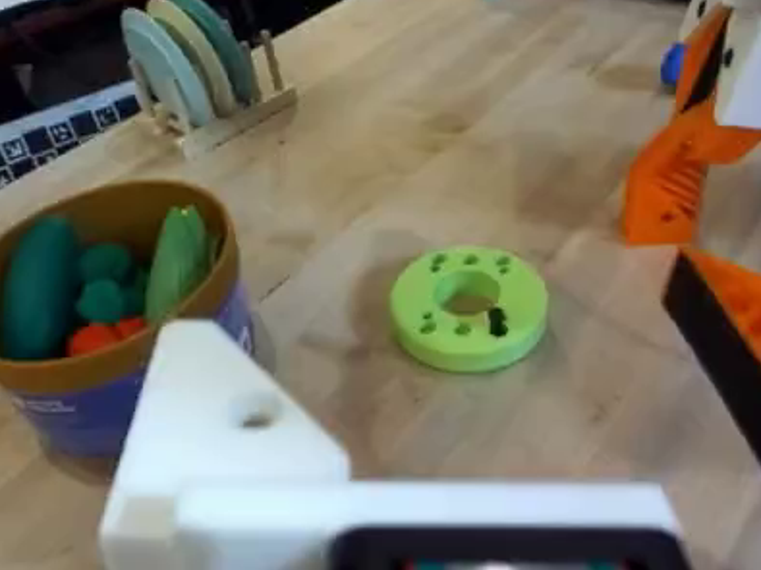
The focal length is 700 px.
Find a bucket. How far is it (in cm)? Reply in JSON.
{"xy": [74, 393], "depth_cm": 30.1}
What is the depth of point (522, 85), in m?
0.634
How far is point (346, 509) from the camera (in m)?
0.092
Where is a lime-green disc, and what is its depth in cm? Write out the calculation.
Position in the image: (470, 294)
Endpoints: (391, 310), (545, 310)
Apparent size = 545 - 391 = 154 px
Actual size ~ 8.5 cm
Depth = focal length * actual size / apparent size = 700 * 8.5 / 154 = 38.6 cm
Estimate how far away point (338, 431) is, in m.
0.361
